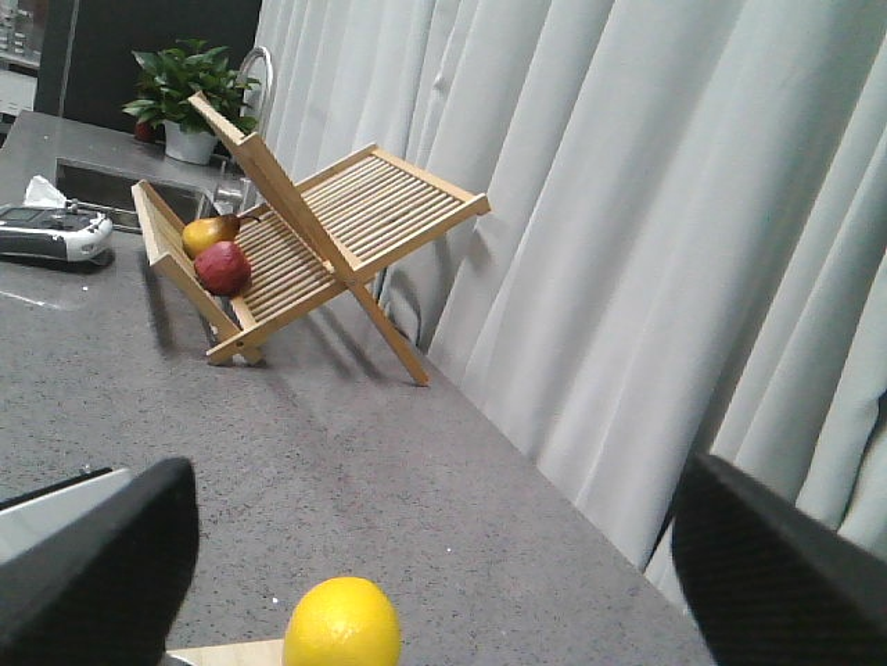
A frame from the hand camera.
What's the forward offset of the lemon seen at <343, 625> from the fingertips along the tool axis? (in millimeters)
roughly 187 mm
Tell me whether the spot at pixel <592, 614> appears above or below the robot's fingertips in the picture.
below
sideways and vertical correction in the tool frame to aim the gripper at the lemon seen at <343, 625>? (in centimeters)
left by 5.4 cm, down by 21.1 cm
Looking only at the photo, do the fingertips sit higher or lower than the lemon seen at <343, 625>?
higher
